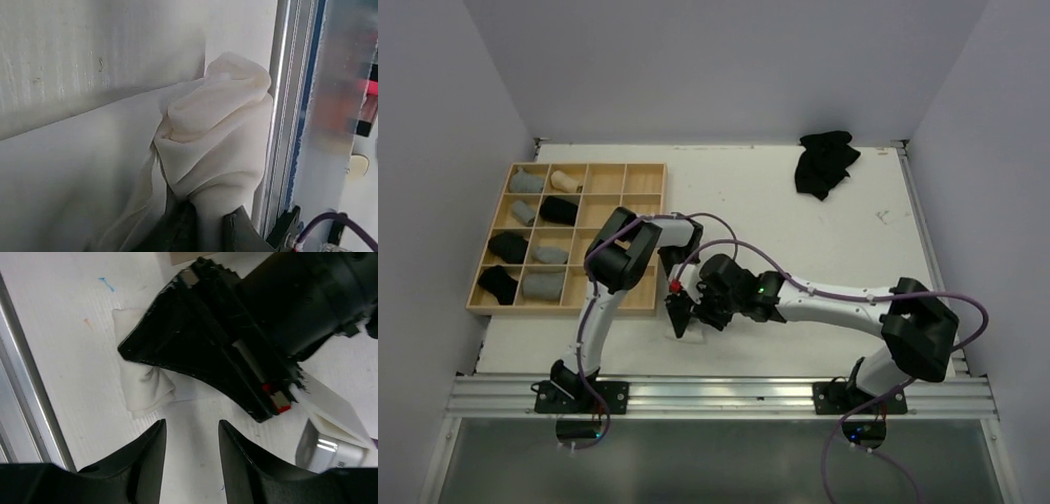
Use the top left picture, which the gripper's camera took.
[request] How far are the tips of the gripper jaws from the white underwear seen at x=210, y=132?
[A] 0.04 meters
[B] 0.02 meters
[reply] A
